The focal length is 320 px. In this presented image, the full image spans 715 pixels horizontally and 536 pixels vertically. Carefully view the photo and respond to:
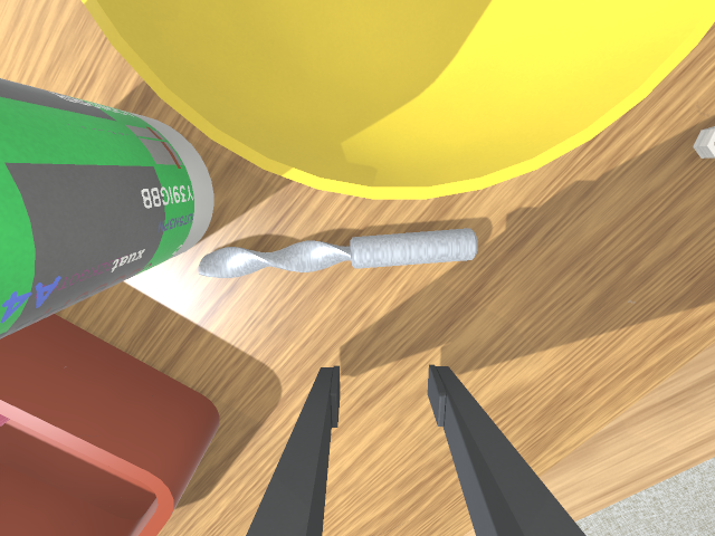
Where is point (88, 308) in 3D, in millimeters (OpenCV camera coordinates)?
(-109, 16, 131)

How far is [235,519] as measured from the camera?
164mm

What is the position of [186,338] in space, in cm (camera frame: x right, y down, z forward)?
(-7.1, 3.0, 13.5)

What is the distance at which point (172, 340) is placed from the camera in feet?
0.442

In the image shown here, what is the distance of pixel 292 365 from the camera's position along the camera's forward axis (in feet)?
0.454

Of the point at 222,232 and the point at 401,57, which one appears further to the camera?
the point at 222,232

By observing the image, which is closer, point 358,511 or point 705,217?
point 705,217

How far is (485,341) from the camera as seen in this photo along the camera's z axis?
0.135m

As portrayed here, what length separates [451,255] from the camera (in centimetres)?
11.3

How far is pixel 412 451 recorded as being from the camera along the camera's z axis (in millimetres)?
152

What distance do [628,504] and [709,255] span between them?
1.828 m

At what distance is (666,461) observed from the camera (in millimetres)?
154

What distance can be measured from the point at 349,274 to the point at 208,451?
11.0cm

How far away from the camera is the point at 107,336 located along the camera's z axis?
0.134 m

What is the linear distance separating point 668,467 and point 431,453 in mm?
115

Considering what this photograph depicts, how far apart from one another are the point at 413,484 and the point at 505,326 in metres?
0.091

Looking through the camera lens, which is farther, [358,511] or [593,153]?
[358,511]

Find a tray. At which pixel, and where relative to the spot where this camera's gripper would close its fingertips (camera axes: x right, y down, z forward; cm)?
(99, 423), offset (-9.7, 0.7, -2.3)
